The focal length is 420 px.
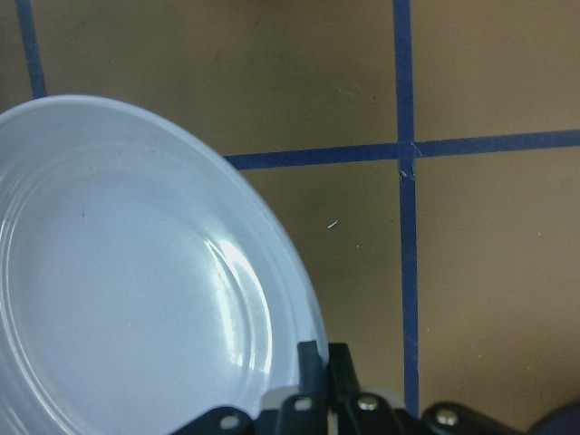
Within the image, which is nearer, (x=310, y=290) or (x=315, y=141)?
(x=310, y=290)

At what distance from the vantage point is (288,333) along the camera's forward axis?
7.44 inches

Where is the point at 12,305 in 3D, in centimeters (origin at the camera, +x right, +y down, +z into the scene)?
(-14.2, 4.5, 21.4)

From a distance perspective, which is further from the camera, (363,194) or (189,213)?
(363,194)

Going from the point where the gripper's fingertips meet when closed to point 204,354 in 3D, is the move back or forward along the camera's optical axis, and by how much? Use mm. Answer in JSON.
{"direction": "forward", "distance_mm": 44}

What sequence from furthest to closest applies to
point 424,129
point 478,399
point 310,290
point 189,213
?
point 478,399 → point 424,129 → point 189,213 → point 310,290

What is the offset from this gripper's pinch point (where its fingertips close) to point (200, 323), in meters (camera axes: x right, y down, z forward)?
(-0.056, -0.007, 0.044)

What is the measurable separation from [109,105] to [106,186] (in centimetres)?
3.9

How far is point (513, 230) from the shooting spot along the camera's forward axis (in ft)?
0.868

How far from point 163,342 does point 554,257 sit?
9.38 inches

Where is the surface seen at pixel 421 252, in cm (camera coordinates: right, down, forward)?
(8.4, 2.3, 27.4)

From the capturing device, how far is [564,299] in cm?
26.9

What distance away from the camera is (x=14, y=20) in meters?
0.274

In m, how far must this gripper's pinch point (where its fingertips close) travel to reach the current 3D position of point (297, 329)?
0.027

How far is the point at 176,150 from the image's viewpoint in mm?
190

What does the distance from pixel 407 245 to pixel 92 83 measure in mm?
231

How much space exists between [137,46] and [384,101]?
0.160 metres

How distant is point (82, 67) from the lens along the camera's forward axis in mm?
275

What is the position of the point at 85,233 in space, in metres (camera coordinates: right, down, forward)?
(-0.100, 0.008, 0.204)

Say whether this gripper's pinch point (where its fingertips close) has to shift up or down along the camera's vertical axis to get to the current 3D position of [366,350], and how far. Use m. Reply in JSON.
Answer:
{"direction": "down", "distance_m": 0.034}

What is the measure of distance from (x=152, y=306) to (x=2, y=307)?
0.080m

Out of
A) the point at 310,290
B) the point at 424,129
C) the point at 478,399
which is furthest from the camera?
the point at 478,399

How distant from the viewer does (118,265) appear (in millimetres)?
205

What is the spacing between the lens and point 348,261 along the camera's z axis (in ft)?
0.921

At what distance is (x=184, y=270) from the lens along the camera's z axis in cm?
20.2

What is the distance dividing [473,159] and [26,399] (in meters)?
0.283
